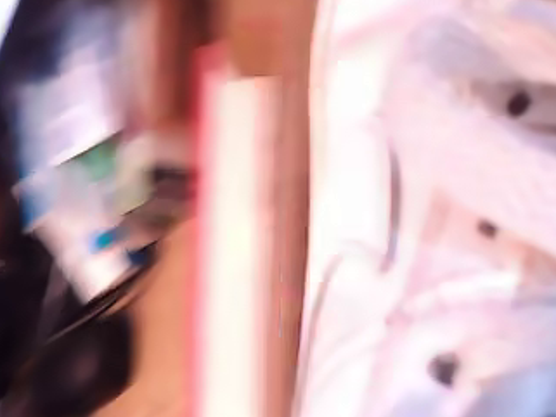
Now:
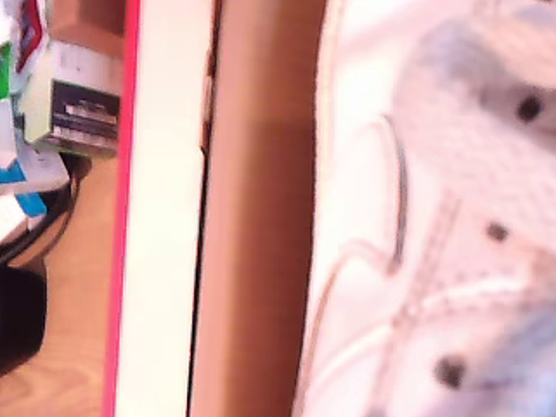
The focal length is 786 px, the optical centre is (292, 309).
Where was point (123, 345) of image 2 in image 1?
[204, 371]
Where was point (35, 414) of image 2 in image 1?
out of view
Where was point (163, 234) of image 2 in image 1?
[232, 282]
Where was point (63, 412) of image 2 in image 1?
out of view
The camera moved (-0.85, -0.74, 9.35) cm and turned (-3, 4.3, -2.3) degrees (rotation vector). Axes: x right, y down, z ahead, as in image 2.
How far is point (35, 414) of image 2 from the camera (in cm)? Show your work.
Same point in image 1: out of view, so can't triangulate
Estimated depth ≈ 52.8 cm
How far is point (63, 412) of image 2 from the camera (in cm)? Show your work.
Same point in image 1: out of view, so can't triangulate
Estimated depth ≈ 49.9 cm
